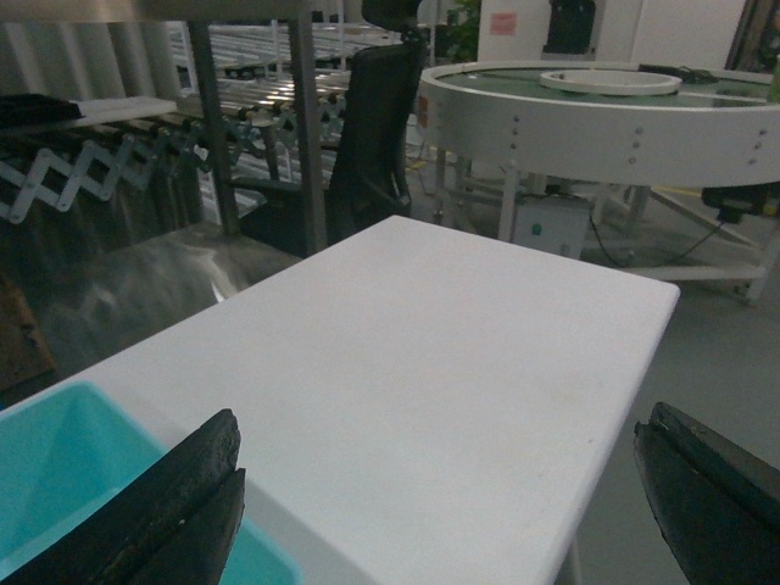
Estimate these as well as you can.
The gripper needs to line up with the blue box; what side-to-side move does that take? Tell me briefly.
=> 9.7 in left, approximately.
Along the gripper's pointing direction, how far is the fingertip plane from the blue box? Tell me briefly.
=> 7.0 in ahead.
